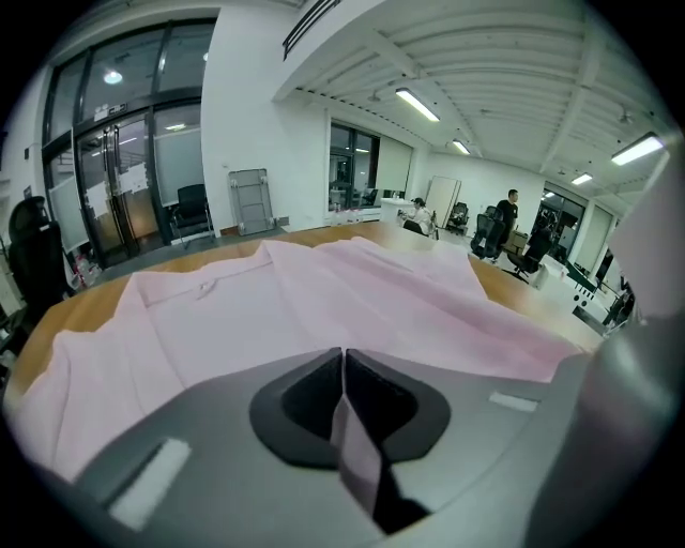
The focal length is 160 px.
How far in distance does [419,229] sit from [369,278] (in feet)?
11.699

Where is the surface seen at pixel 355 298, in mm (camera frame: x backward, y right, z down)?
(-160, 15, 27)

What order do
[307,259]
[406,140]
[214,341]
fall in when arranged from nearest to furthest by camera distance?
[214,341], [307,259], [406,140]

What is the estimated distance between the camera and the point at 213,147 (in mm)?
1790

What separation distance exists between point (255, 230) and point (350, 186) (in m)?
2.727

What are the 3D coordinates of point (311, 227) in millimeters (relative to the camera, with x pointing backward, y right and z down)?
(-3597, -658, -1005)

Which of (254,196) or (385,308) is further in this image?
(254,196)

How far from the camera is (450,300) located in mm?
152

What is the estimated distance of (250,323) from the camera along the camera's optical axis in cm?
13.1

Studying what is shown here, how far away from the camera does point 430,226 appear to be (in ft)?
10.301

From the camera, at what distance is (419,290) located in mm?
167

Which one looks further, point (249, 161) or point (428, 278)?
point (249, 161)

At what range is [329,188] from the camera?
3.533 m

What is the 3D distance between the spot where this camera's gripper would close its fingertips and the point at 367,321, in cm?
3.1

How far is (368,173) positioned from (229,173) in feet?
11.792

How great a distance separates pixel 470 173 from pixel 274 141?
5827 millimetres

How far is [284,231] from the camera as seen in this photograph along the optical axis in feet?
9.287

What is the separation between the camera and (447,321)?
0.132 m

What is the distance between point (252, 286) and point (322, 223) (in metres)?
3.761

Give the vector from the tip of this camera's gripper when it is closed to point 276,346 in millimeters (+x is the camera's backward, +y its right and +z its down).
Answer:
(-5, -58, 5)

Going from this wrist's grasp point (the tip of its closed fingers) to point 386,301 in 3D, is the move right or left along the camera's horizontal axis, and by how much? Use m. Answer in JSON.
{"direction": "right", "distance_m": 0.038}

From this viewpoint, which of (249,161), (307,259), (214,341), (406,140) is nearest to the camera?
(214,341)

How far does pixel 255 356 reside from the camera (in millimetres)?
105

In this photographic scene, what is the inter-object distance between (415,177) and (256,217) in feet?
17.510

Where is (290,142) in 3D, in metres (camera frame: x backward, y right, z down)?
(-2.478, -0.935, -2.401)

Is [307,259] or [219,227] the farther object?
[219,227]
